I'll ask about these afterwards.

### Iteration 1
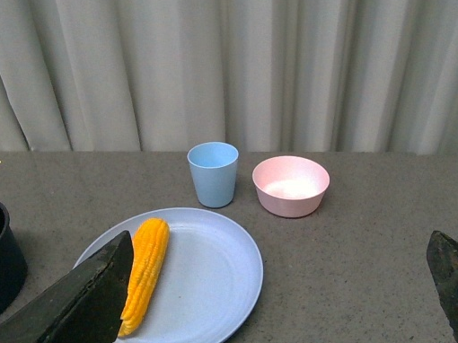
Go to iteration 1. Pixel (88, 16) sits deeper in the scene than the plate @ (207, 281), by 13.6 centimeters.

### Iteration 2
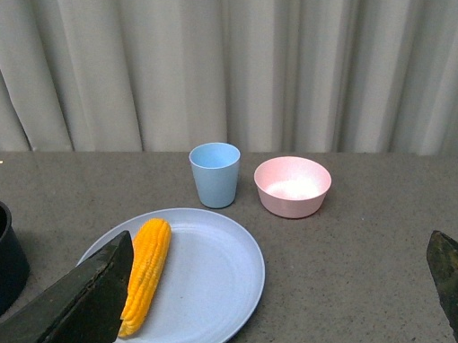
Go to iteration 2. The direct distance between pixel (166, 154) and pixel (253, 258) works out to 33.6 centimeters.
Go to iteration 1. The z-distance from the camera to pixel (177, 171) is 65.6 centimeters.
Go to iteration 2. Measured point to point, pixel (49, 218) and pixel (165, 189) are 18.1 centimeters apart.
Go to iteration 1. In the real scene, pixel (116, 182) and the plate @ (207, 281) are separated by 28.1 centimeters, point to point.
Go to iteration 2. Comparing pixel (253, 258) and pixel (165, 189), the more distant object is pixel (165, 189).
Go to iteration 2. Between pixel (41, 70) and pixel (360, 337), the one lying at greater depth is pixel (41, 70).
